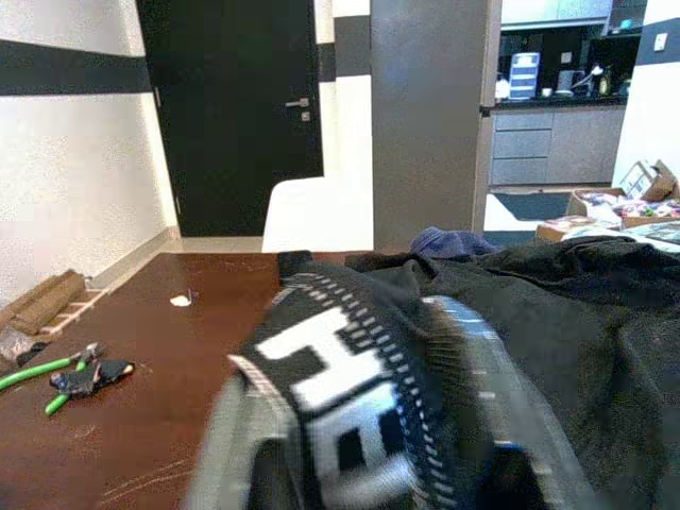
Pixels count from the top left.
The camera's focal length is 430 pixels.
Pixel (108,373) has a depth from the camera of 0.468 m.
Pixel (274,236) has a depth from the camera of 1.117 m.
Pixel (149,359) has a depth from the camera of 0.505 m.
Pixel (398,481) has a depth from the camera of 0.075 m.
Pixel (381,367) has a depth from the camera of 0.075 m.
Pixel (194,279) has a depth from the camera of 0.700 m.
